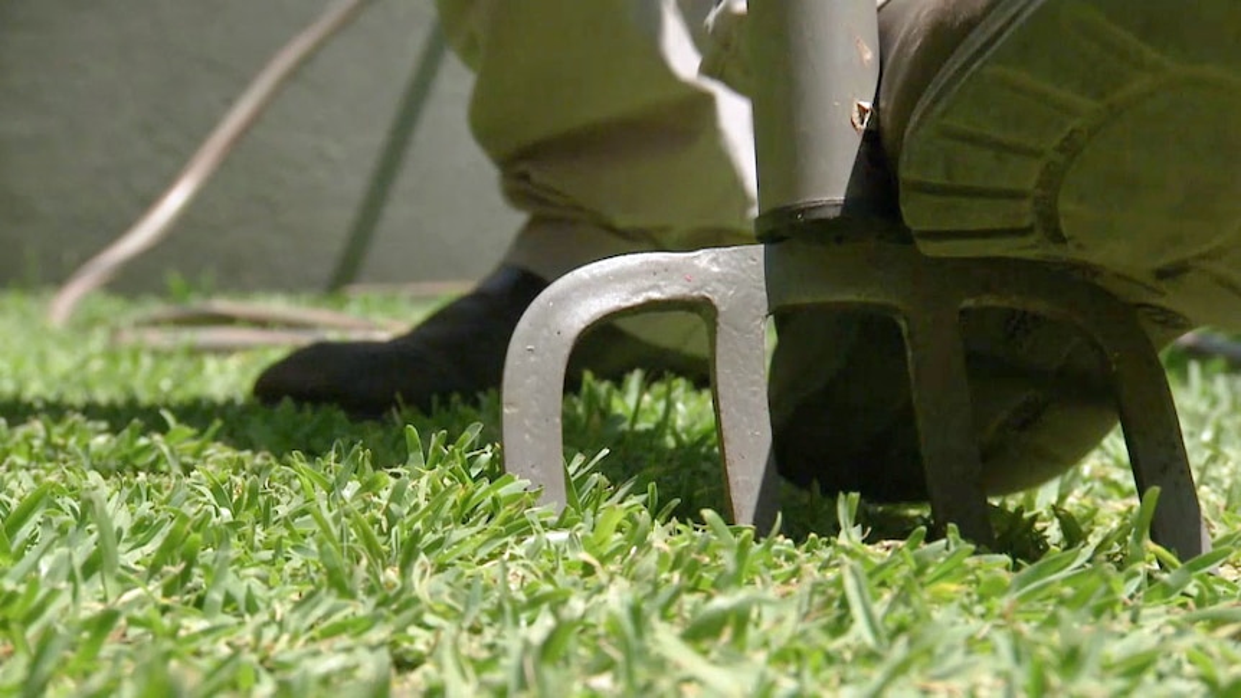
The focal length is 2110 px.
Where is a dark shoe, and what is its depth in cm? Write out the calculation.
Pixel: (448, 357)
Opposite edges: (258, 379), (703, 361)
Span in pixels = sqrt((703 - 258)^2 + (379 - 361)^2) = 445 px
True span ≈ 27.0 cm
Depth = focal length * true span / span in pixels = 2110 * 27.0 / 445 = 128.0 cm
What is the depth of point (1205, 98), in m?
0.870
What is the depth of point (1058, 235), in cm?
92.9
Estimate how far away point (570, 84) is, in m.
1.283
